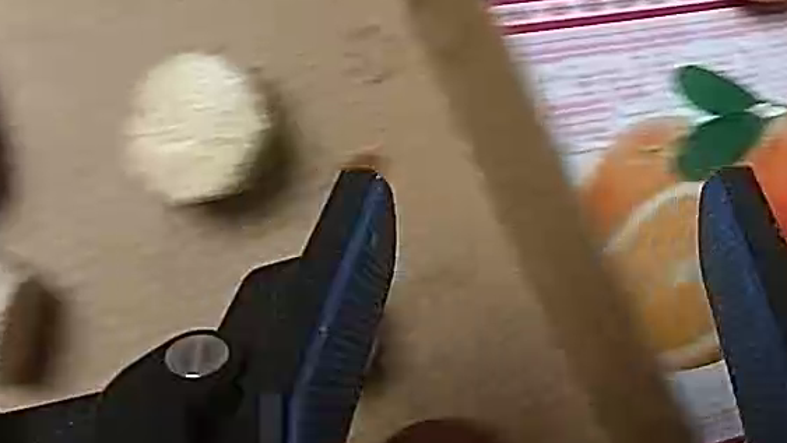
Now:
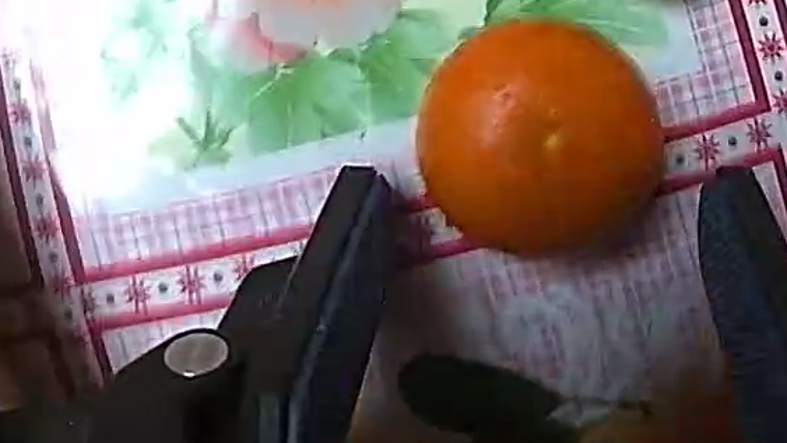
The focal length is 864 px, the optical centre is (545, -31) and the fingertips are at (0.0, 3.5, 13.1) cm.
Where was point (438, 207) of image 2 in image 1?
out of view
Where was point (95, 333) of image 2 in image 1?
[497, 35]
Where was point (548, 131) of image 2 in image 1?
out of view
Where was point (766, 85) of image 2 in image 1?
out of view
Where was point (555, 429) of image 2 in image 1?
[755, 117]
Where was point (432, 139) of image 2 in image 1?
out of view
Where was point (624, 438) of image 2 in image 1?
out of view
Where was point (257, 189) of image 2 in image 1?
out of view
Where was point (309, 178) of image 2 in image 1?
out of view
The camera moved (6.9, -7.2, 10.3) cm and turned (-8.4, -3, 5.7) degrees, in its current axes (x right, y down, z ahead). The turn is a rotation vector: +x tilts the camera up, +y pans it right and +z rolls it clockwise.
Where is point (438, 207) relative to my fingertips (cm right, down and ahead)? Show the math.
Same point in image 1: out of view, so can't triangulate
Depth by eye: about 11.7 cm
Right of the camera = (x - centre x) * depth / focal length = (438 - 545) * 11.7 / 864 = -1.4 cm
Down from the camera = (y - centre y) * depth / focal length = (207 - (-31)) * 11.7 / 864 = 3.2 cm
Offset = (right, down, depth) - fingertips = (-1.4, 3.2, 11.7) - (0.0, 3.5, 13.1) = (-1.4, -0.3, -1.4) cm
If I closed now, would that point be between the fingertips? yes
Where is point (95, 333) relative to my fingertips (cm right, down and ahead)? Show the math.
Same point in image 1: (497, 35)
Lens distortion: too large to triangulate
Depth by eye: about 11.5 cm
Right of the camera: about -7.1 cm
Down from the camera: about 5.8 cm
Offset = (right, down, depth) - fingertips = (-7.1, 5.8, 11.5) - (0.0, 3.5, 13.1) = (-7.1, 2.3, -1.6) cm
If I closed now, would that point be between the fingertips? no
